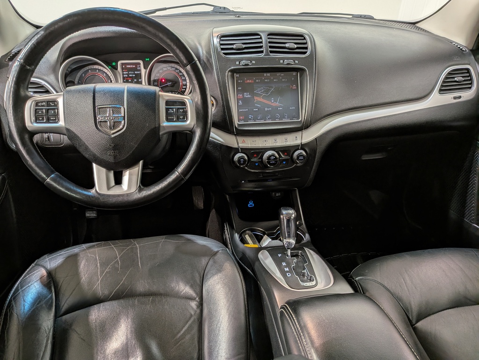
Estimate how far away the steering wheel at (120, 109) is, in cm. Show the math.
Opposite edges: (4, 108), (210, 108)
Physical size ~ 41.2 cm
Size in the image = 210 - 4 = 206 px
Focal length ~ 330 px
Distance = focal length * physical size / size in the image = 330 * 41.2 / 206 = 66.0 cm
